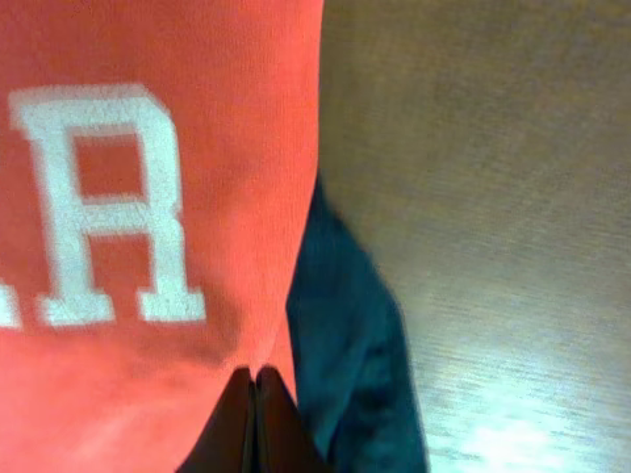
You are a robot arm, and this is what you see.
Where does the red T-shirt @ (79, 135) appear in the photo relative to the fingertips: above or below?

above

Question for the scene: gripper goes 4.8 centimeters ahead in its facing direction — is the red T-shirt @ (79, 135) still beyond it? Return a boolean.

false

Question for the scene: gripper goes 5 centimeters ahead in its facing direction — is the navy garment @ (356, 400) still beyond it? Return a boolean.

false

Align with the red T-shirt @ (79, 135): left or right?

left

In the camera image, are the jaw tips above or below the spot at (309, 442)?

above

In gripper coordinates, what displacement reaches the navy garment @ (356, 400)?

right 2.9 centimeters, down 2.4 centimeters and forward 1.9 centimeters

